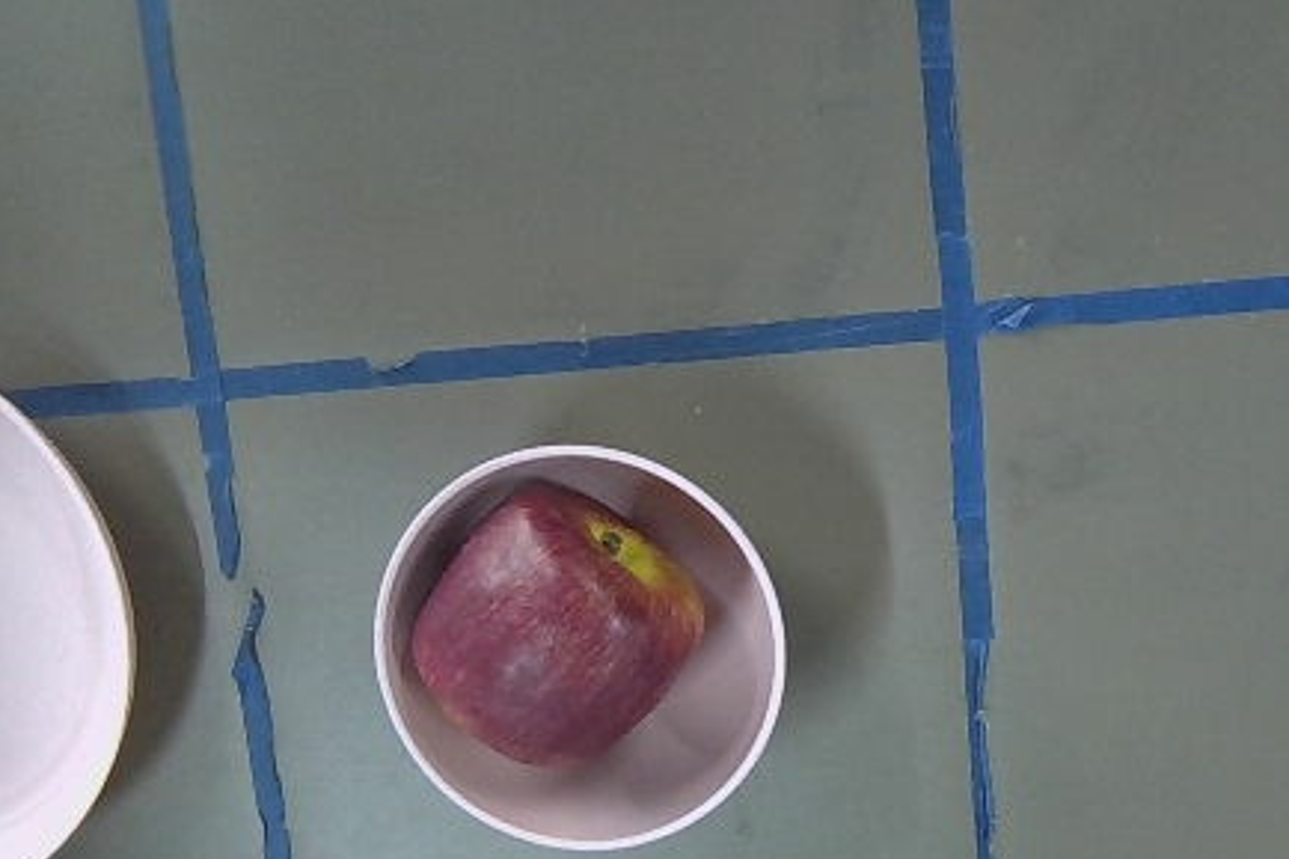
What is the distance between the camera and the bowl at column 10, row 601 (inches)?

About 18.0 inches from the camera.

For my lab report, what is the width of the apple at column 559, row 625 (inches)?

That'd be about 2.7 inches.

